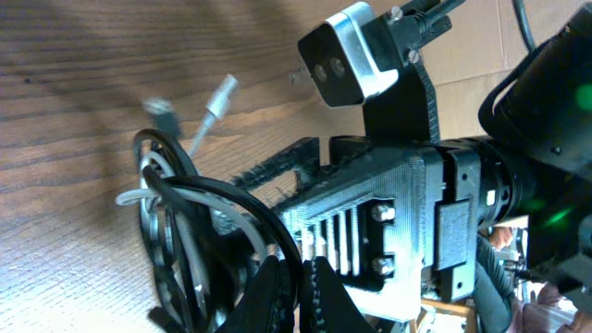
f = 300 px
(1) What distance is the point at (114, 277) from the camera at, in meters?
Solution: Estimated at 0.217 m.
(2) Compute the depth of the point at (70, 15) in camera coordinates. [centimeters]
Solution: The camera is 20.4 cm from the point at (70, 15).
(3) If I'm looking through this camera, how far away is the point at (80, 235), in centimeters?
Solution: 20.3 cm from the camera.
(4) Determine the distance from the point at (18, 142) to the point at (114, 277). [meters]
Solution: Around 0.108 m.
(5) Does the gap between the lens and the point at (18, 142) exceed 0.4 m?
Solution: no
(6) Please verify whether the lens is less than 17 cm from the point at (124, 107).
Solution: no
